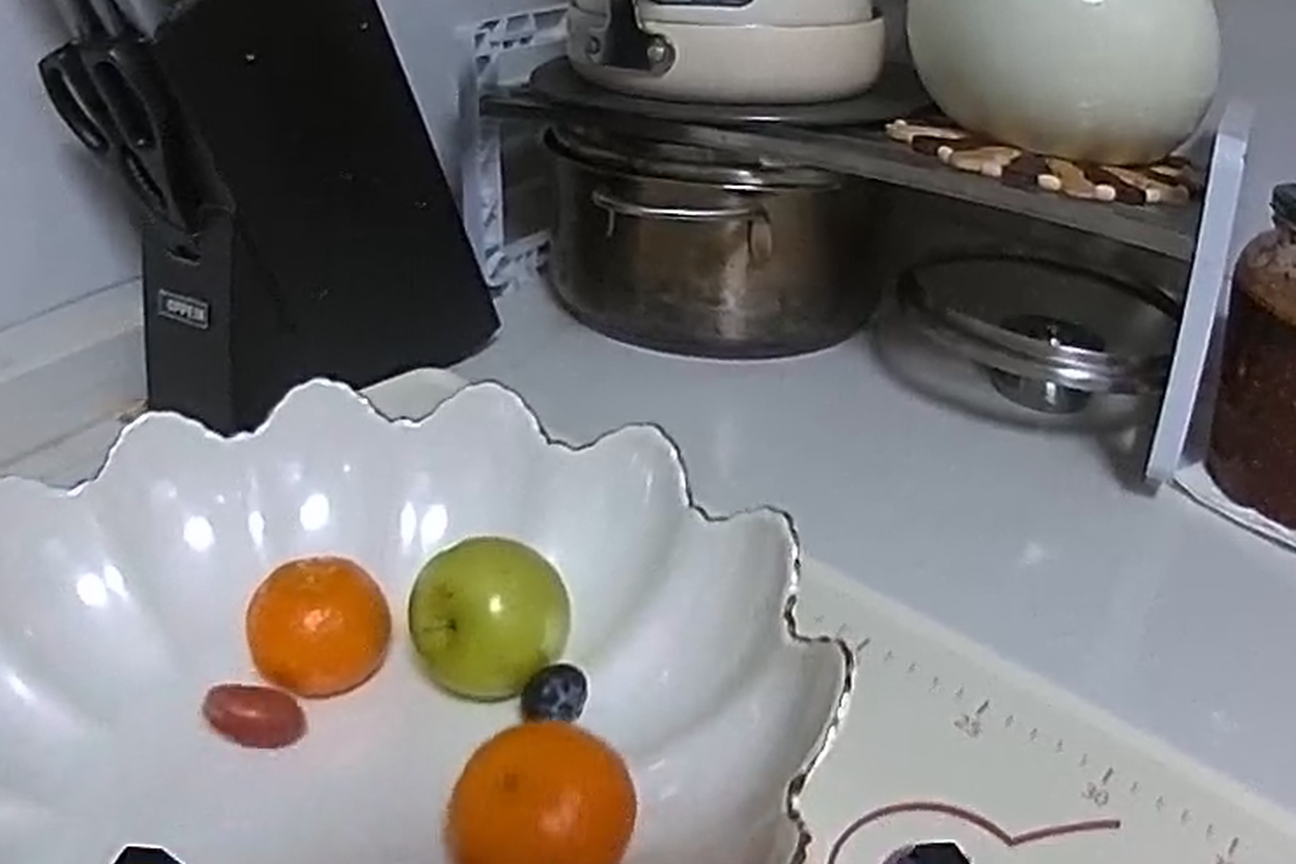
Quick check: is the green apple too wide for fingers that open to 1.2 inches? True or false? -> True
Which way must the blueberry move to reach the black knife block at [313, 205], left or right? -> left
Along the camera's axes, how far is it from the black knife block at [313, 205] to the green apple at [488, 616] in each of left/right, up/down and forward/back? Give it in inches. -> 3.3 to the right, 6.7 down, 5.1 back
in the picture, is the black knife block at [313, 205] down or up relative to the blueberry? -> up
